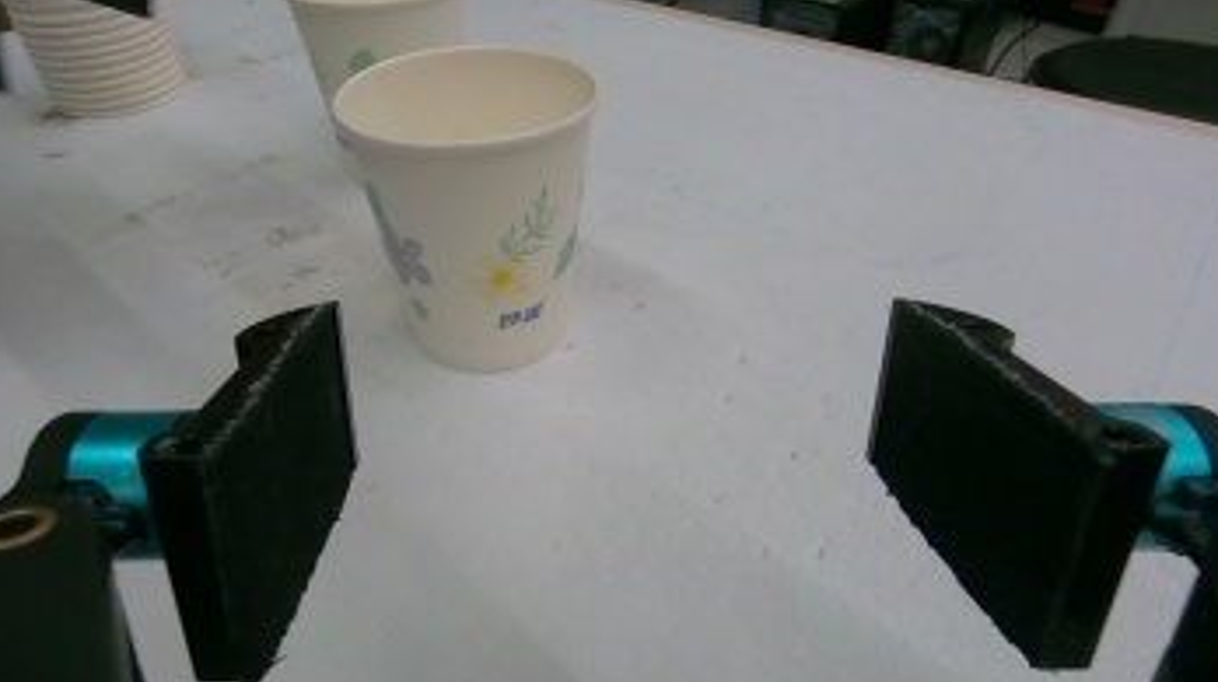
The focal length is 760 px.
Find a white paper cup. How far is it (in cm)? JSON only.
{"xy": [376, 15], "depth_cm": 27.8}
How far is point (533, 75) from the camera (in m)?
0.228
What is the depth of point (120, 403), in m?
0.236
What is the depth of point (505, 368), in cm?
24.2
